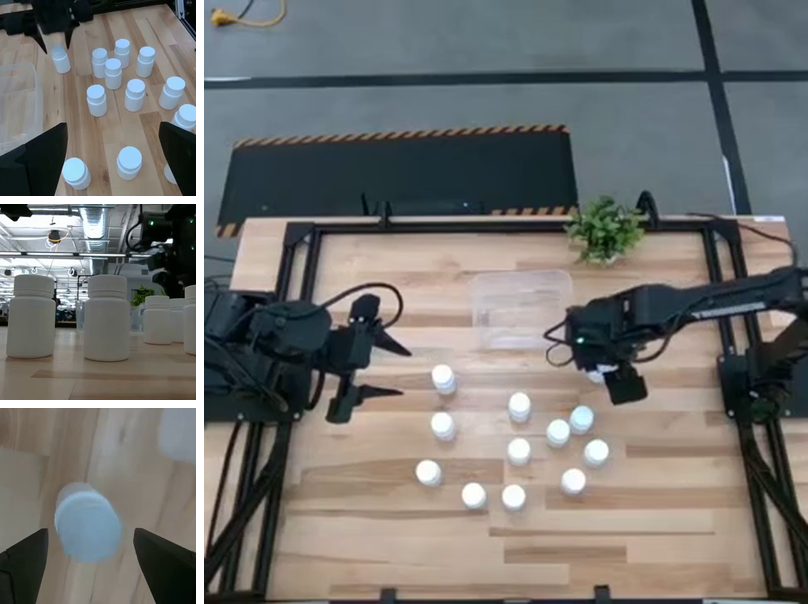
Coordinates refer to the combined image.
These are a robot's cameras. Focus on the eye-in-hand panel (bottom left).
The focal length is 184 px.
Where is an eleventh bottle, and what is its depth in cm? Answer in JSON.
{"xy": [87, 520], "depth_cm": 9.7}
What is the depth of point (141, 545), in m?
0.10
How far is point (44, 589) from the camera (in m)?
0.19
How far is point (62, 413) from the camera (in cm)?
14.6
